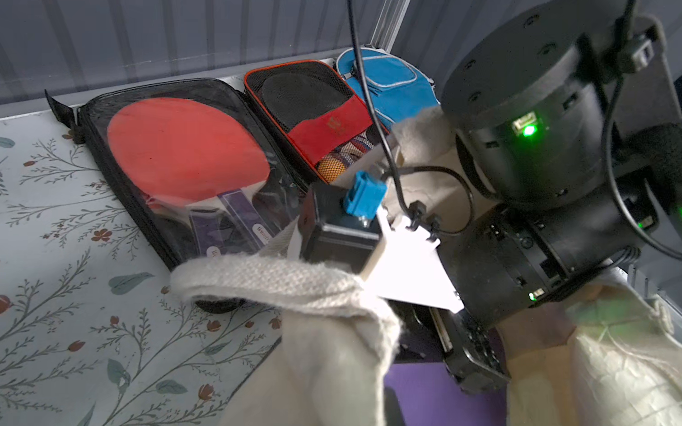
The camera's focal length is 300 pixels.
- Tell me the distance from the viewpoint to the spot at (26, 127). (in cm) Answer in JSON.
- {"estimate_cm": 35.7}
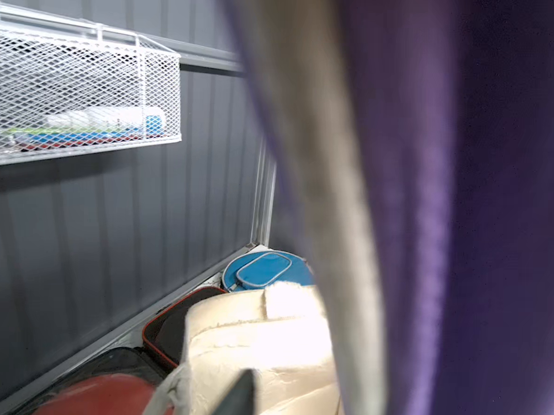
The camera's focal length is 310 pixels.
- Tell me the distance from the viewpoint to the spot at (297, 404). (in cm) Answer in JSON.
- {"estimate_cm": 34.0}
